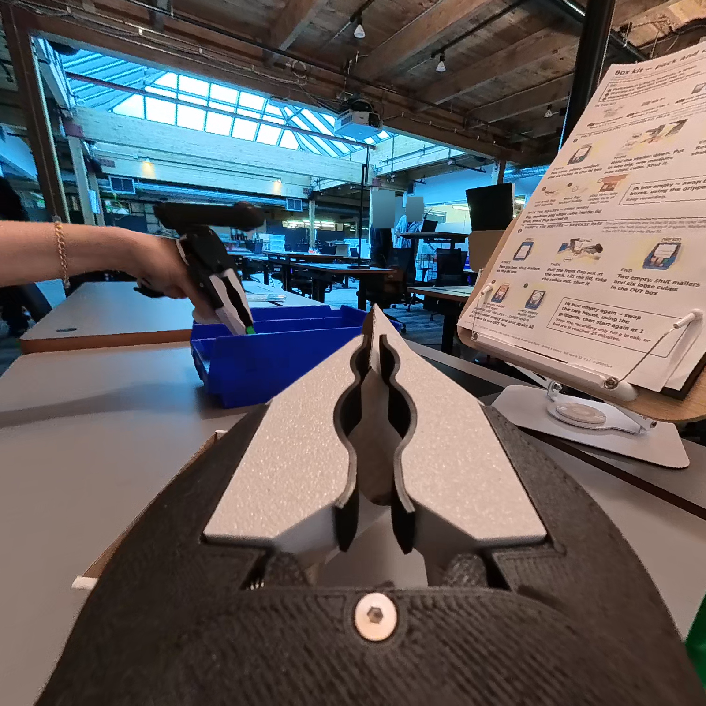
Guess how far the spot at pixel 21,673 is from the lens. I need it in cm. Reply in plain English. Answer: Approximately 18 cm.
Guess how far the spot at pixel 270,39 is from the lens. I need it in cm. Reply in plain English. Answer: Approximately 475 cm.
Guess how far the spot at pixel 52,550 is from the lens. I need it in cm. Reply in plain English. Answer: Approximately 26 cm.
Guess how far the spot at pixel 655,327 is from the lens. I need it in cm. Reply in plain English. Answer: Approximately 32 cm.
